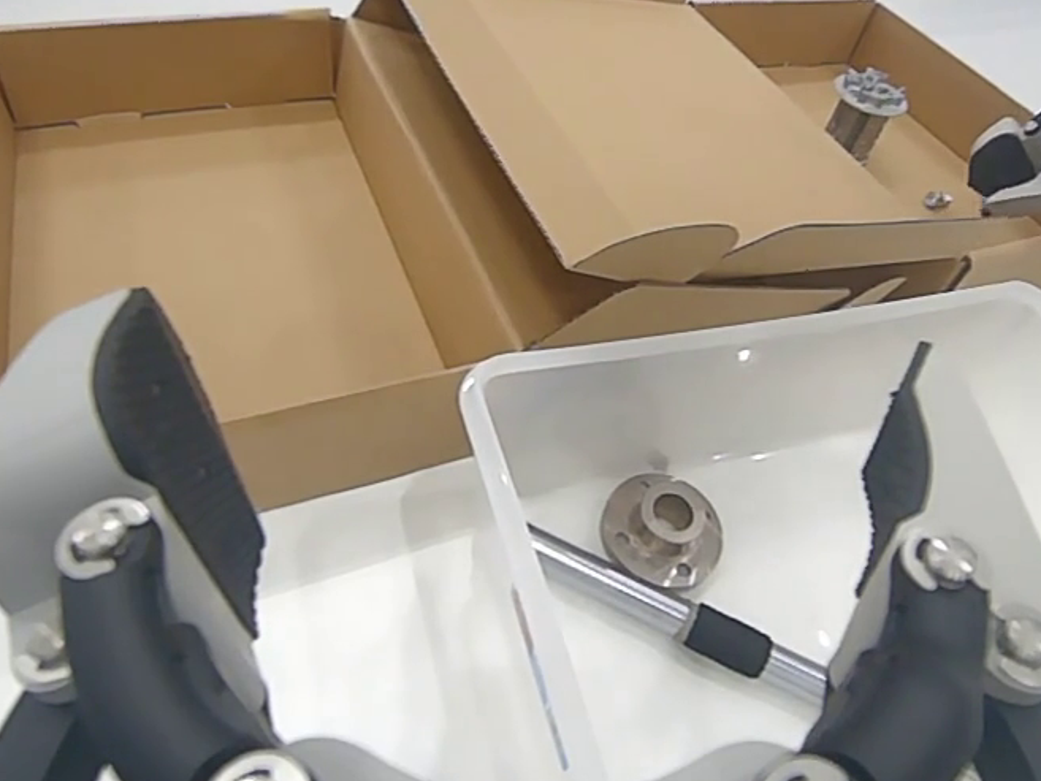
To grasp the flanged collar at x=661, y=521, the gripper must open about 2 inches.
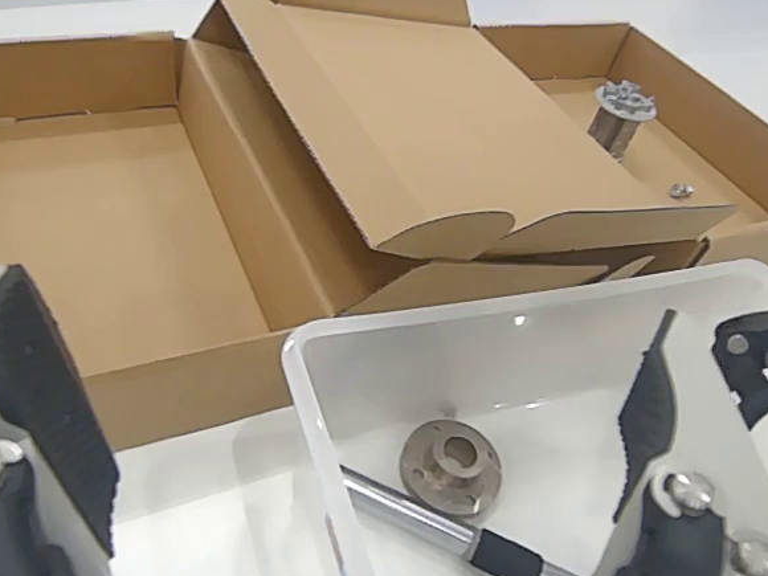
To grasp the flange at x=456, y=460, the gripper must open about 2 inches.
